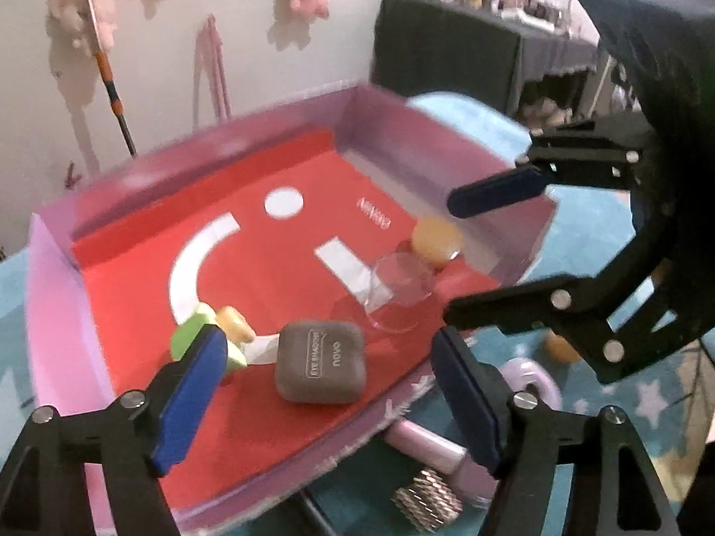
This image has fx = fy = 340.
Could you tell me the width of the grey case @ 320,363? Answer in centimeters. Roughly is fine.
5 centimeters
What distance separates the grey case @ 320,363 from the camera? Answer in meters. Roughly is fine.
Roughly 0.17 meters.
